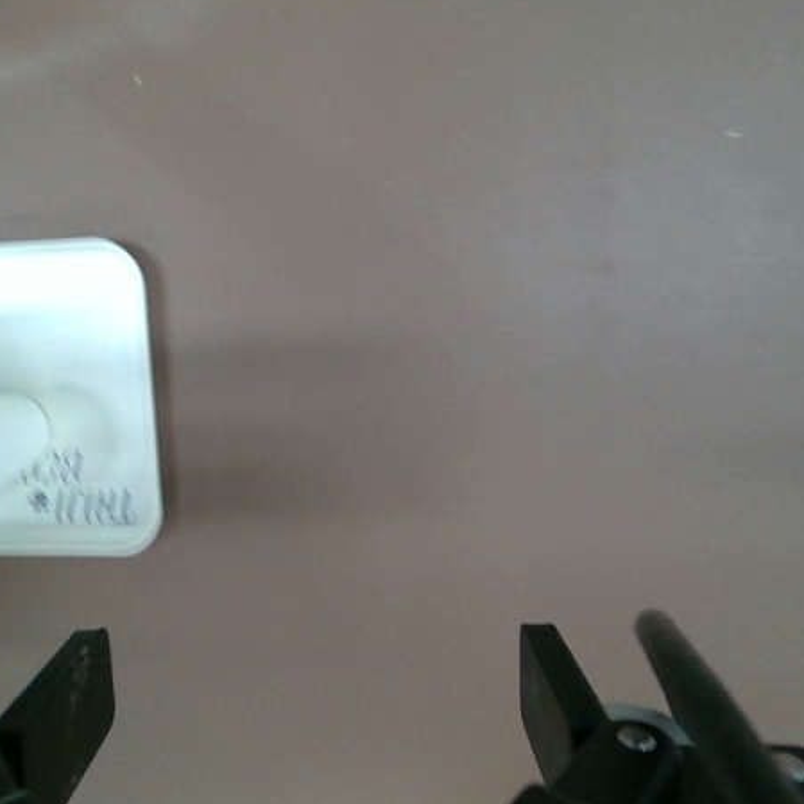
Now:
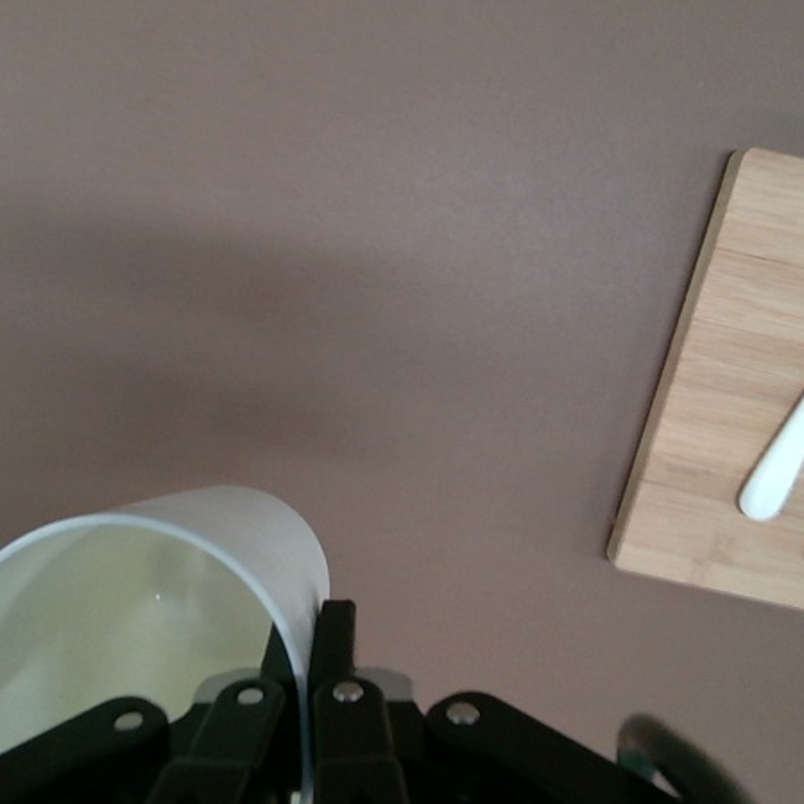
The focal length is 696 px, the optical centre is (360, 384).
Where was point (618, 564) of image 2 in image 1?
out of view
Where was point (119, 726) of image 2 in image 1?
on the gripper
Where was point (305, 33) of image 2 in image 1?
[727, 171]
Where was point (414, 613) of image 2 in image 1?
out of view
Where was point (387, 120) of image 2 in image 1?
out of view
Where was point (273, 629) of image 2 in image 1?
on the gripper
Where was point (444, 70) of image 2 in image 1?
out of view
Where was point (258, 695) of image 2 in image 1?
on the gripper
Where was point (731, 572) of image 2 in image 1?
out of view
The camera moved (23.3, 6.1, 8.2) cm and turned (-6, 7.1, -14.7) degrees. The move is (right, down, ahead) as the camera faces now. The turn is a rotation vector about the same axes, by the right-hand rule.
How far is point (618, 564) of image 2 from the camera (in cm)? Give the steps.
Same point in image 1: out of view, so can't triangulate
Depth by eye ≈ 39.6 cm
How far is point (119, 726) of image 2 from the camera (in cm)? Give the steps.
Same point in image 1: it moves with the camera, so can't triangulate
Depth by eye ≈ 10.7 cm
